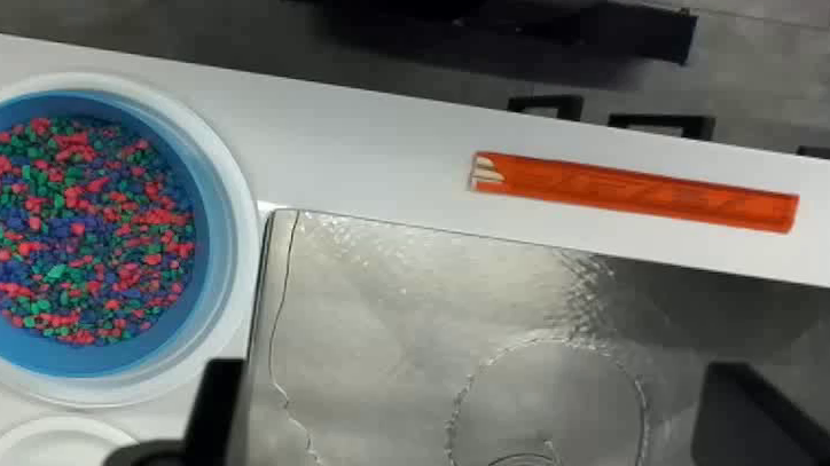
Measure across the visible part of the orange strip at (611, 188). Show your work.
Real span: about 22.6 cm
Endpoints: (471, 169), (796, 215)
Span in the image = sqrt((796 - 471)^2 + (215 - 169)^2) = 328 px
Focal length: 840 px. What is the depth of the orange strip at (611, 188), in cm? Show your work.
Depth = focal length * real span / span in the image = 840 * 22.6 / 328 = 57.9 cm
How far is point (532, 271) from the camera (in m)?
0.75
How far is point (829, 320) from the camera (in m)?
0.76
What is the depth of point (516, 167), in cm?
57.5
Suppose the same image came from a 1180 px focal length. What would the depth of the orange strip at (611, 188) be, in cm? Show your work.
Depth = focal length * real span / span in the image = 1180 * 22.6 / 328 = 81.3 cm
